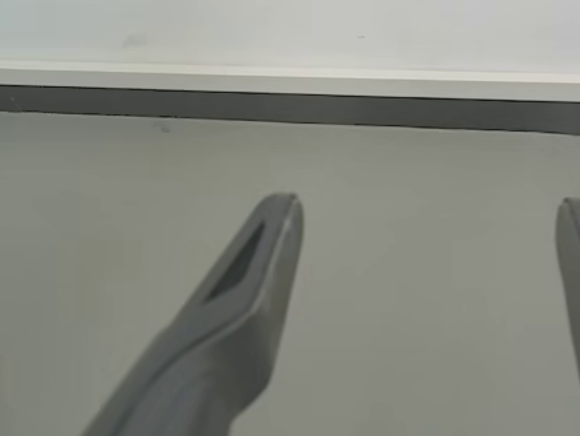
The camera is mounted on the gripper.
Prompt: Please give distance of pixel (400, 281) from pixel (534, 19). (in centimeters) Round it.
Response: 27 centimeters.

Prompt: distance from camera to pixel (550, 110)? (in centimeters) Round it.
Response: 61 centimeters.

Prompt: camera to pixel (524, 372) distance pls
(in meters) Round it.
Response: 0.47 meters.

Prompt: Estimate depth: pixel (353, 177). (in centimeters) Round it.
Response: 66 centimeters.

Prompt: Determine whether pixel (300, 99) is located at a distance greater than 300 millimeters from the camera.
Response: Yes.

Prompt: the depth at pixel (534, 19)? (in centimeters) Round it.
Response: 55 centimeters.

